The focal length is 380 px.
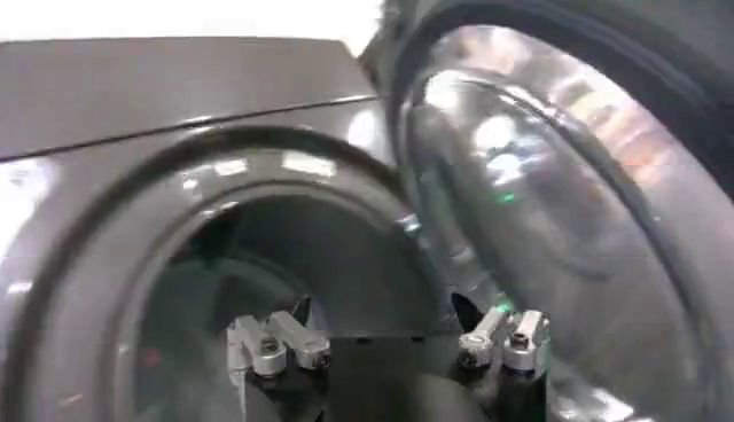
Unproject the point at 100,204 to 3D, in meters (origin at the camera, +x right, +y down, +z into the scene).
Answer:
(-0.270, -0.011, 0.378)

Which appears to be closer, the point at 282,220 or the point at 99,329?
the point at 99,329

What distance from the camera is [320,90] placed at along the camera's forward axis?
601mm

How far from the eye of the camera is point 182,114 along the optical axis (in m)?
0.460

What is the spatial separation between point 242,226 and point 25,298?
0.674 ft

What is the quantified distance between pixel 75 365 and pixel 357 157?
0.391 metres

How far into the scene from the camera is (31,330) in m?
0.314

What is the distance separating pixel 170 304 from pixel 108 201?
12.3 centimetres

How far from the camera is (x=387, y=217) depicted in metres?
0.550

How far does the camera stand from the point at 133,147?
1.363ft

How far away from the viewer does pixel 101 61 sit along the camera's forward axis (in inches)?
17.13

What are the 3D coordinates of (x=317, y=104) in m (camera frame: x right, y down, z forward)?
(-0.079, -0.172, 0.585)

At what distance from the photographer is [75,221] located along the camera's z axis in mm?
363

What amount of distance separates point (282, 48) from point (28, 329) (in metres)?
0.480

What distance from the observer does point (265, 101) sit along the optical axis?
1.746 ft

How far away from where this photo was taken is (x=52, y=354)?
30.9cm

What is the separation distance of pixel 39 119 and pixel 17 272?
158 millimetres

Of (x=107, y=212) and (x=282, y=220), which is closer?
(x=107, y=212)

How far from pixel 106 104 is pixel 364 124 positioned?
0.351 metres

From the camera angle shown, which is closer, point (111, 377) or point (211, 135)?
point (111, 377)

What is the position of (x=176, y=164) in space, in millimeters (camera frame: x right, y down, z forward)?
(-217, -58, 427)
